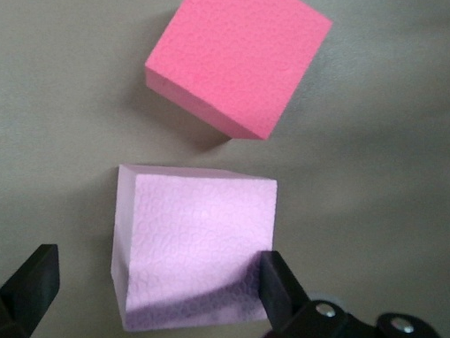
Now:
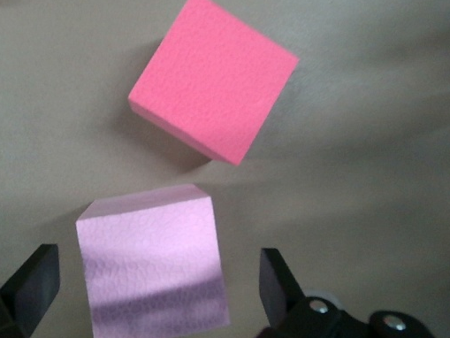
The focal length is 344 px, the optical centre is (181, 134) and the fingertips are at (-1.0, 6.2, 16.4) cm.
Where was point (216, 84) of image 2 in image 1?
[241, 50]
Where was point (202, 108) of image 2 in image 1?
[226, 76]
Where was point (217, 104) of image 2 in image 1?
[243, 72]
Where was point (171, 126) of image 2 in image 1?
[191, 98]
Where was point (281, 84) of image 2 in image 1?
[313, 50]
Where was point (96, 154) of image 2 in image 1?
[108, 132]
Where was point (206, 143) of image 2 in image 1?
[231, 116]
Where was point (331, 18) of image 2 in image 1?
out of view
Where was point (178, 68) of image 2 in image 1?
[199, 32]
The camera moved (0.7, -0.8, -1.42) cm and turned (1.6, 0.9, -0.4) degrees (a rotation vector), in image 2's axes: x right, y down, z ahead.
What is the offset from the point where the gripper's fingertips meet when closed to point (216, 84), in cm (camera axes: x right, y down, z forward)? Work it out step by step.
In image 1: (241, 50)
Lens distortion: small
Corrected for the turn = (241, 50) rotated by (-1.6, -0.9, 0.4) degrees = (236, 61)
Shift in y = 61 - 84 = -23 px
Pixels from centre = 61 - 134 = -73 px
Depth = (focal length * move down - pixels from centre * move ahead) / shift = (344 * (-0.8) - (-73) * (-1.42)) / (-23) = (-275.2 - 103.66) / (-23) = -378.86 / (-23) = 16.5 cm
Right of the camera = (x - centre x) * depth / focal length = (216 - 181) * 16.5 / 344 = 1.7 cm
Down from the camera = (y - centre y) * depth / focal length = (84 - 134) * 16.5 / 344 = -2.4 cm
From the fingertips = (right, down, depth) - fingertips = (1.7, -2.4, 16.5) - (-1.0, 6.2, 16.4) = (2.7, -8.6, 0.1) cm
Would the fingertips close on that exact spot? no
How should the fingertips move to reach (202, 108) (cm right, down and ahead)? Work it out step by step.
In image 1: (226, 76)
Lens distortion: small
Corrected for the turn = (226, 76) rotated by (-1.6, -0.9, 0.4) degrees = (221, 86)
Shift in y = 86 - 108 = -22 px
Pixels from centre = 86 - 134 = -48 px
Depth = (focal length * move down - pixels from centre * move ahead) / shift = (344 * (-0.8) - (-48) * (-1.42)) / (-22) = (-275.2 - 68.16) / (-22) = -343.36 / (-22) = 15.6 cm
Right of the camera = (x - centre x) * depth / focal length = (202 - 181) * 15.6 / 344 = 1.0 cm
Down from the camera = (y - centre y) * depth / focal length = (108 - 134) * 15.6 / 344 = -1.2 cm
From the fingertips = (right, down, depth) - fingertips = (1.0, -1.2, 15.6) - (-1.0, 6.2, 16.4) = (2.0, -7.4, -0.8) cm
Would the fingertips close on that exact spot? no
